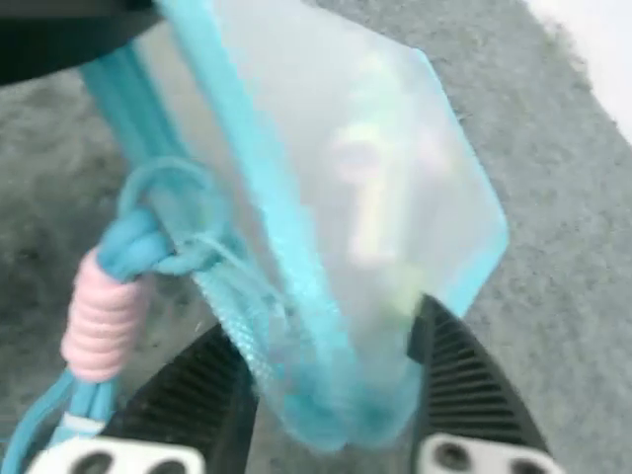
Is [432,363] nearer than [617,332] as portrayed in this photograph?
Yes

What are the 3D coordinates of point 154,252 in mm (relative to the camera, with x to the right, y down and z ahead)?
(-34, 3, 90)

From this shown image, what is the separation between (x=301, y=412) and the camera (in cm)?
10.5

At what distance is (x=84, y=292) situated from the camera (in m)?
0.095

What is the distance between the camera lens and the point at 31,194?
16.7 cm

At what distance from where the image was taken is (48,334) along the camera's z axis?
0.504 ft

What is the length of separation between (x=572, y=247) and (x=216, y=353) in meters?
0.265

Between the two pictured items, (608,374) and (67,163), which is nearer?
(67,163)

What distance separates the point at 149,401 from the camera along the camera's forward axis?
3.26 inches

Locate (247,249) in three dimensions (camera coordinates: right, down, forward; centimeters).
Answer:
(-1.7, 0.3, 9.5)

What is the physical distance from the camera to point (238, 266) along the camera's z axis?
0.307ft

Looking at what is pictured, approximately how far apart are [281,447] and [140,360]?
6.3 cm

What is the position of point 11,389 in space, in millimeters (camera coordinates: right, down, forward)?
(-102, 49, 144)

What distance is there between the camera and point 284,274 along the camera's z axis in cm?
9.6

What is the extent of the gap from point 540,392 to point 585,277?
90mm

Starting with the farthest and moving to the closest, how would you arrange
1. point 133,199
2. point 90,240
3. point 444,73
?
point 444,73
point 90,240
point 133,199

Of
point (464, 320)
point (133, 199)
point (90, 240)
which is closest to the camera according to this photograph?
point (133, 199)

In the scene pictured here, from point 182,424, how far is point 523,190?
0.872 ft

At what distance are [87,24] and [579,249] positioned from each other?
30.0 cm

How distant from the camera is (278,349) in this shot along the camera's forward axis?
3.87 inches

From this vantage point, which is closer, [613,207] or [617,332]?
[617,332]

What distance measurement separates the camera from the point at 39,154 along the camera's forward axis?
172 millimetres

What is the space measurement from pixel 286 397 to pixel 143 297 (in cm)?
4.0
